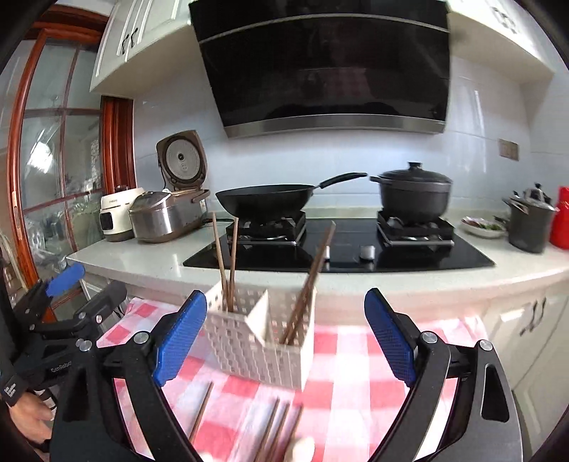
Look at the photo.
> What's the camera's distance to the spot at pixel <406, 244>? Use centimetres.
Estimated at 53.4 centimetres.
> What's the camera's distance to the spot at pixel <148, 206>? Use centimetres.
Estimated at 66.2 centimetres.
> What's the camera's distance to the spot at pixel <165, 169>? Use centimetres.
Estimated at 93.7 centimetres.
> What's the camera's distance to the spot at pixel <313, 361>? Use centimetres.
Estimated at 32.9 centimetres.
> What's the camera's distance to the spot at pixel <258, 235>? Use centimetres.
Estimated at 63.6 centimetres.
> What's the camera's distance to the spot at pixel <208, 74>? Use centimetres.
Estimated at 62.6 centimetres.
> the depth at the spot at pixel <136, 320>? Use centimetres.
The spot at pixel <136, 320> sits about 42.9 centimetres away.
